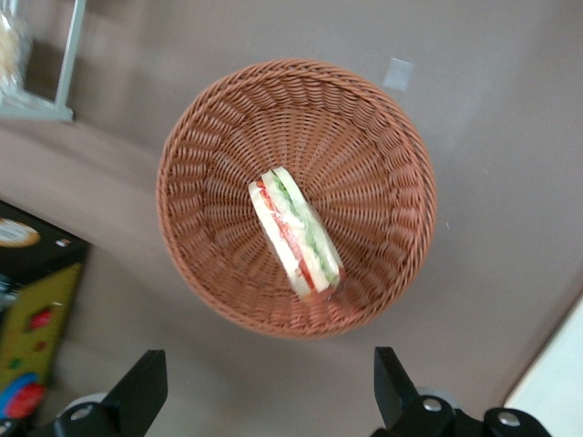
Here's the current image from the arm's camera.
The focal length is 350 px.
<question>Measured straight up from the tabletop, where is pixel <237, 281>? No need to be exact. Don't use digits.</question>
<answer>two centimetres</answer>
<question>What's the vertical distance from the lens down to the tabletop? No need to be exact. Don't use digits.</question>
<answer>forty-two centimetres</answer>
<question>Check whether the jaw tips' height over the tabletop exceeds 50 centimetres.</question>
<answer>no</answer>
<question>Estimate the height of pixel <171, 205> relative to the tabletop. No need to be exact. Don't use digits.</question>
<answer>five centimetres</answer>
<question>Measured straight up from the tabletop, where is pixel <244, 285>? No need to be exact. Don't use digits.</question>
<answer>two centimetres</answer>
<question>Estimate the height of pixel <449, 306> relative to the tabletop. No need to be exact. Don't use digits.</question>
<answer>zero centimetres</answer>
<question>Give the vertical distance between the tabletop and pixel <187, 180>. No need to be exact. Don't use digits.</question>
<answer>three centimetres</answer>
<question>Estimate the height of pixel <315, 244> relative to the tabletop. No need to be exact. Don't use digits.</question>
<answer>ten centimetres</answer>
